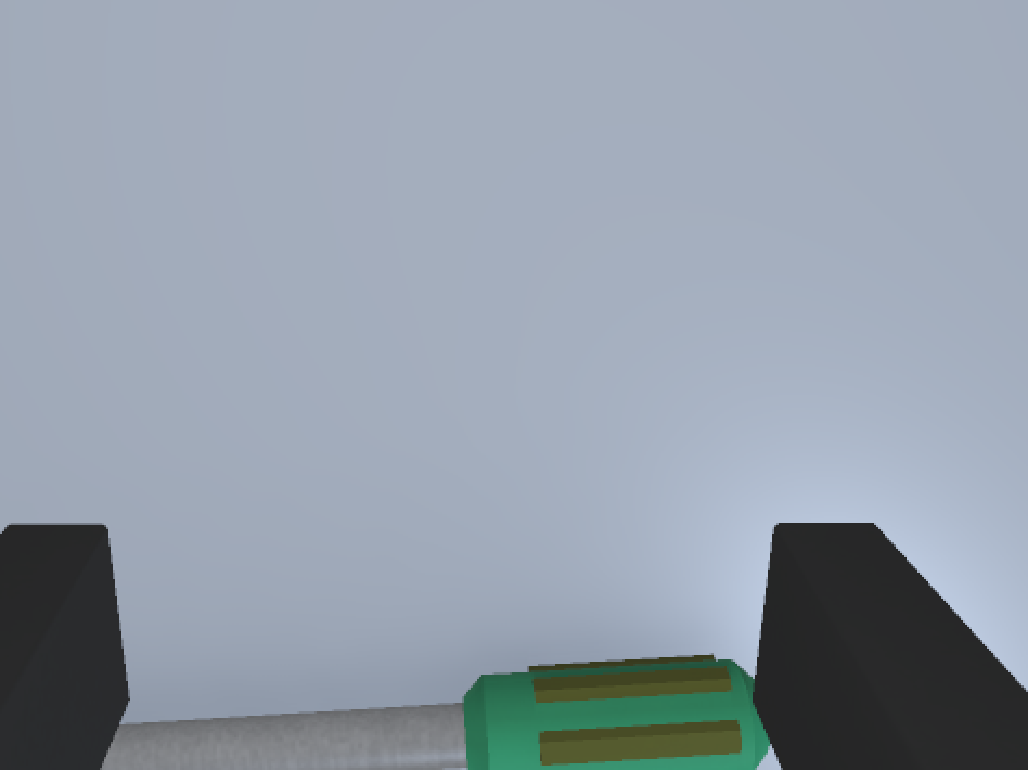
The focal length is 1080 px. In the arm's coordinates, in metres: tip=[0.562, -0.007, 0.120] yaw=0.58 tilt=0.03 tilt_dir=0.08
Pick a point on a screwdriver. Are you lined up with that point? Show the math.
Screwdriver: pixel (486, 734)
Going straight down, the gripper lands at: (430, 409)
Offset right in the image ≈ 0.007 m
Offset up in the image ≈ -0.042 m
Image right, in the arm's axes = (cos(yaw), sin(yaw)) = (cos(0.58), sin(0.58)) = (0.836, 0.548)
Image up, in the arm's axes = (-sin(yaw), cos(yaw)) = (-0.548, 0.836)
Move = offset right · image right + offset up · image up = 0.007 · (0.836, 0.548) + (-0.042) · (-0.548, 0.836) = (0.029, -0.031) m
Target = tip + move = (0.562, -0.007) + (0.029, -0.031) = (0.591, -0.038) m
Distance to move = √(0.029² + (-0.031)²) = 0.042 m
Lined up (within 0.02 m)? 0.042 ≥ 0.02, so no
